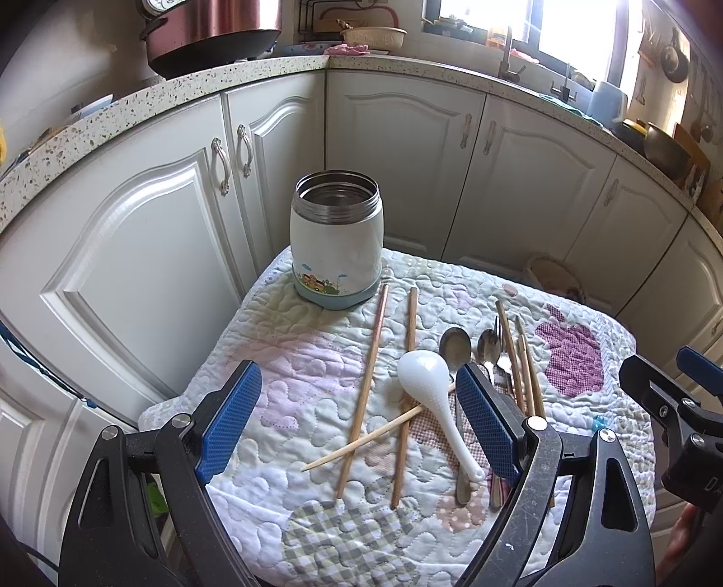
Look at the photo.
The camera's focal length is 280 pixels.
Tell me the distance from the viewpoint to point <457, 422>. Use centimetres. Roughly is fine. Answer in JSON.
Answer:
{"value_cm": 23}
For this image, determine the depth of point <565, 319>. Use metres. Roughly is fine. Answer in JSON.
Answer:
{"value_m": 0.31}
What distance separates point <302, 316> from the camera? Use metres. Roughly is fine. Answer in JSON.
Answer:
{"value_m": 0.31}
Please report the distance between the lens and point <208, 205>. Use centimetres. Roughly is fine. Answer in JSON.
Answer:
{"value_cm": 41}
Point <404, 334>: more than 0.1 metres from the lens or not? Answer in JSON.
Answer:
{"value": true}
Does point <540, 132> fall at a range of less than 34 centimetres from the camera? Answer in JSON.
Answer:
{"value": false}
